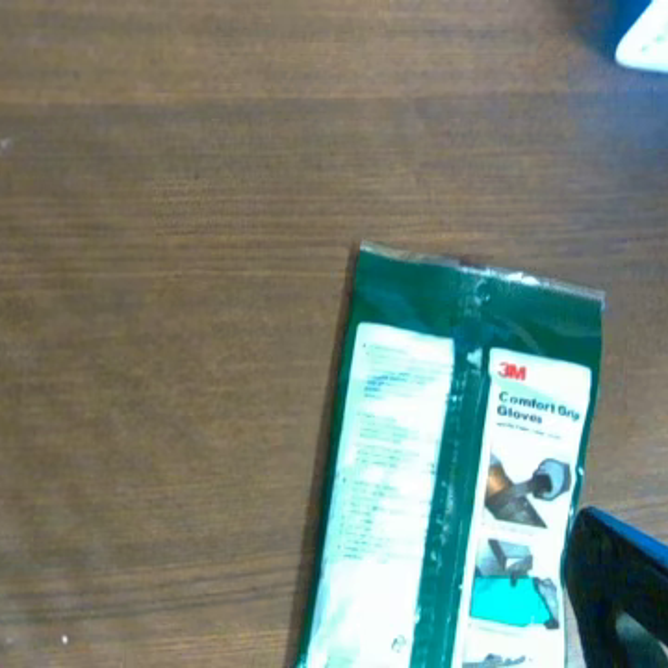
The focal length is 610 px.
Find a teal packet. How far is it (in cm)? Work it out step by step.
Position in the image: (470, 351)
Opposite edges: (330, 455), (580, 490)
Span in the image = sqrt((580 - 330)^2 + (490 - 455)^2) = 252 px
Physical span: about 13.1 cm
Distance = focal length * physical span / span in the image = 610 * 13.1 / 252 = 31.7 cm
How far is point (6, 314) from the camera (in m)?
0.311
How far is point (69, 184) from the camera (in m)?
0.324
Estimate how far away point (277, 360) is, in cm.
32.0
